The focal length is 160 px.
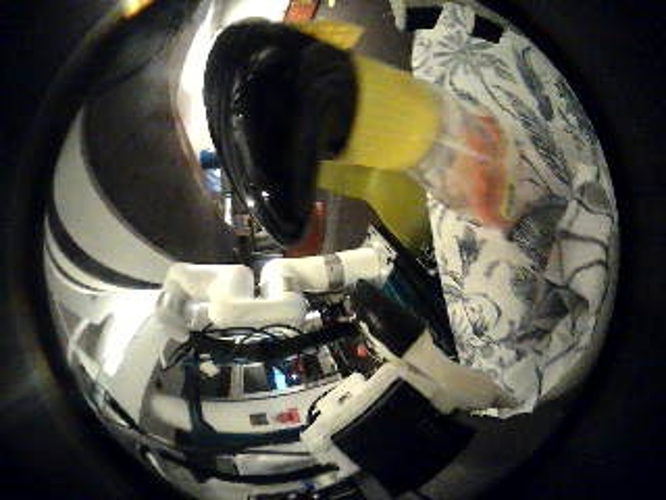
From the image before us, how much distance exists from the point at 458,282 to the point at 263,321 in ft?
1.046

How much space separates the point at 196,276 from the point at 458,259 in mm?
478

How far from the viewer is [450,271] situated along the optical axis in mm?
187

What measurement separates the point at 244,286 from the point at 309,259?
159 mm

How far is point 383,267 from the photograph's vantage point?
420 millimetres

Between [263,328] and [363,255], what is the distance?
30.2 cm

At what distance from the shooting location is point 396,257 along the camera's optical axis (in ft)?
1.242

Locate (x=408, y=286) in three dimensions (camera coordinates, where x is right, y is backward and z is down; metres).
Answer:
(0.184, -0.347, 0.095)

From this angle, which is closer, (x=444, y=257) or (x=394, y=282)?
(x=444, y=257)

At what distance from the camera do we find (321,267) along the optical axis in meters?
0.371

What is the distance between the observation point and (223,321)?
0.754ft

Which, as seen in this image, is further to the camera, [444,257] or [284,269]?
[284,269]

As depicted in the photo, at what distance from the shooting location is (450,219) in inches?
7.00

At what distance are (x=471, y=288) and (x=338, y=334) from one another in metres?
0.272

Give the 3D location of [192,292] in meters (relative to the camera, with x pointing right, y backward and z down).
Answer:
(-0.311, -0.270, 0.103)

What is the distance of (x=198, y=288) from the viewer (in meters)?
0.275

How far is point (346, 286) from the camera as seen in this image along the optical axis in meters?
0.416

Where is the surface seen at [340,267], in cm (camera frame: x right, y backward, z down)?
(2.1, -38.0, 5.2)

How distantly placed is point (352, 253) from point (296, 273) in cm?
15.7

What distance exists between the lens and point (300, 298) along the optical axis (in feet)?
0.999
